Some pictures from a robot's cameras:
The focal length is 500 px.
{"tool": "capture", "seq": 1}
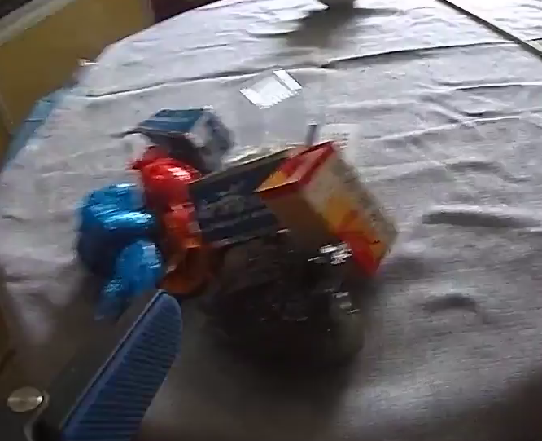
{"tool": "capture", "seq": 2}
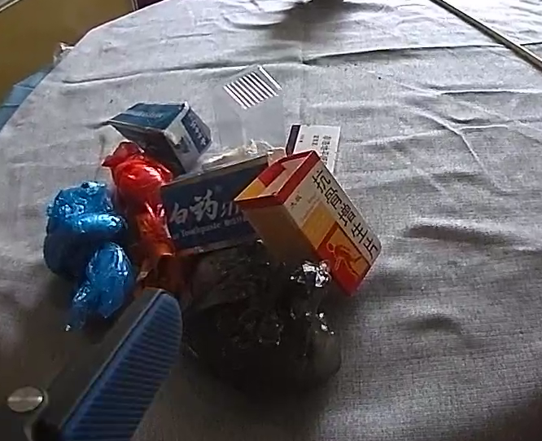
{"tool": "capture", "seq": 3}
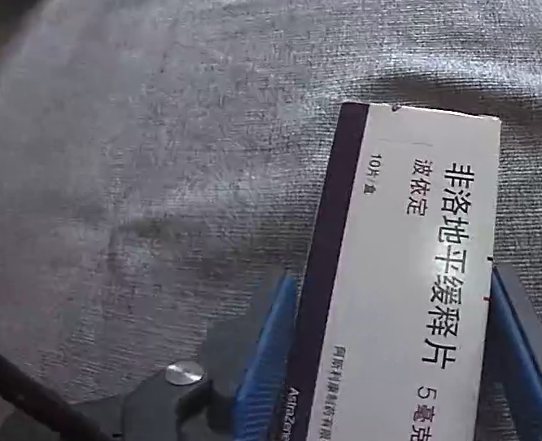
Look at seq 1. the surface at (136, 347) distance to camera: 9.8 centimetres.
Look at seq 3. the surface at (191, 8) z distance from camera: 19.9 centimetres.
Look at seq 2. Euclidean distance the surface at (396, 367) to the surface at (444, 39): 45.8 centimetres.
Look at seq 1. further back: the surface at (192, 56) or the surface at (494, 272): The surface at (192, 56).
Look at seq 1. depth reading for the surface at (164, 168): 41.4 centimetres.
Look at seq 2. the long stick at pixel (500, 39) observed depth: 55.7 centimetres.
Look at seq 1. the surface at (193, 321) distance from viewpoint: 34.7 centimetres.
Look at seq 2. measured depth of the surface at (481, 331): 28.6 centimetres.
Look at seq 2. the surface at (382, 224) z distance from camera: 36.9 centimetres.
